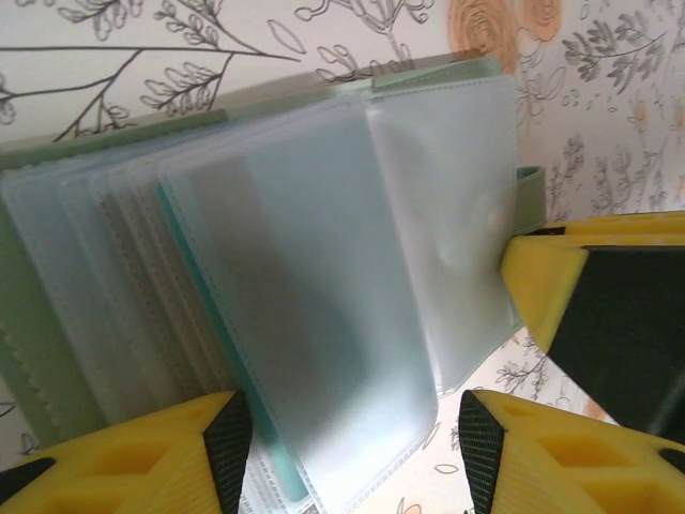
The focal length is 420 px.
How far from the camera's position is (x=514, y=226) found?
156mm

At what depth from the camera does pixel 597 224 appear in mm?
151

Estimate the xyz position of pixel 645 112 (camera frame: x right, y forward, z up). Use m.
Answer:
(0.168, 0.231, 0.081)

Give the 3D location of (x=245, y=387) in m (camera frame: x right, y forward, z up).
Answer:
(-0.023, 0.096, -0.030)

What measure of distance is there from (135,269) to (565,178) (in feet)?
0.60

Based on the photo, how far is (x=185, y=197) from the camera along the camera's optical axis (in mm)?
84

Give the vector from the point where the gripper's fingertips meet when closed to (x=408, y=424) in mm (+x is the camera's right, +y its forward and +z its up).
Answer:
(17, 35, -17)

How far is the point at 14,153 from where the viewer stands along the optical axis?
0.253 ft

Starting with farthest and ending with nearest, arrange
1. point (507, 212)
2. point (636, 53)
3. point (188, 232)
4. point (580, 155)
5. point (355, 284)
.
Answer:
point (636, 53), point (580, 155), point (507, 212), point (355, 284), point (188, 232)

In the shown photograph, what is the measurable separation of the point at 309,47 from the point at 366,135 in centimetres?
2.7

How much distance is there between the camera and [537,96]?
17.1cm

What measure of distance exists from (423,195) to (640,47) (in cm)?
18.8

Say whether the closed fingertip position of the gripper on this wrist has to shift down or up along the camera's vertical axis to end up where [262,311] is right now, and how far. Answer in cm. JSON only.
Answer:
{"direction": "up", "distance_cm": 2.2}

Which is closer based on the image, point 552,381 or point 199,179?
point 199,179

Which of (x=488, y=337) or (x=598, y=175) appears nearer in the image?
(x=488, y=337)

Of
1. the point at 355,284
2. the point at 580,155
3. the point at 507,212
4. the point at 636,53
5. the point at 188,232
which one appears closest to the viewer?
the point at 188,232

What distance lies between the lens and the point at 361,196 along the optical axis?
0.11m

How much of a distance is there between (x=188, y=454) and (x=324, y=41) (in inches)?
4.06

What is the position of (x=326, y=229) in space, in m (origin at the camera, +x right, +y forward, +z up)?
(-0.005, 0.105, 0.007)

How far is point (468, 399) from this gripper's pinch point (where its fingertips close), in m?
0.03

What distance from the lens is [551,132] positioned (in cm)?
17.9

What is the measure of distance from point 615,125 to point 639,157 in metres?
0.03

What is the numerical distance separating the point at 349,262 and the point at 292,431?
0.146 feet

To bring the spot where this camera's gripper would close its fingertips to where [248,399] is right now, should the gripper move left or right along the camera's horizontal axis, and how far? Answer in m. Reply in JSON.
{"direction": "left", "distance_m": 0.024}

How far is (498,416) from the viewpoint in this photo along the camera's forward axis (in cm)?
7.5

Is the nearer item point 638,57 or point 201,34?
point 201,34

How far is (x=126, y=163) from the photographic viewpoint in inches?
3.22
